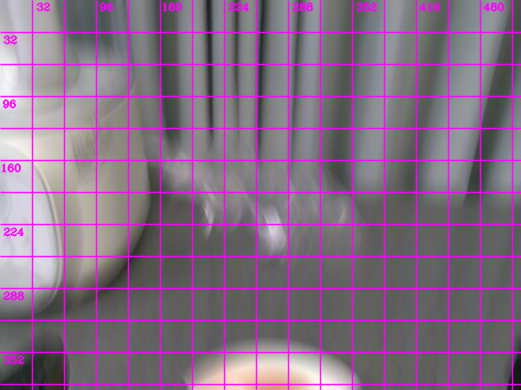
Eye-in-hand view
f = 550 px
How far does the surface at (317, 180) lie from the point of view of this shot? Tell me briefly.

57.5 cm or so.

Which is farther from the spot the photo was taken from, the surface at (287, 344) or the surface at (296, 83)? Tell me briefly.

The surface at (296, 83) is farther.

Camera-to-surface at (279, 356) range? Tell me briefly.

About 34.5 cm.

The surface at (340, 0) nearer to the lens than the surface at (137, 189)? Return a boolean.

False

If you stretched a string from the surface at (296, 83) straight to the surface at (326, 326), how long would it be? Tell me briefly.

30.0 cm

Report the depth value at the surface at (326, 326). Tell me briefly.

Roughly 44.5 cm from the viewpoint.

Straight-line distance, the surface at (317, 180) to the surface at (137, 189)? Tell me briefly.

It's about 18.7 cm.

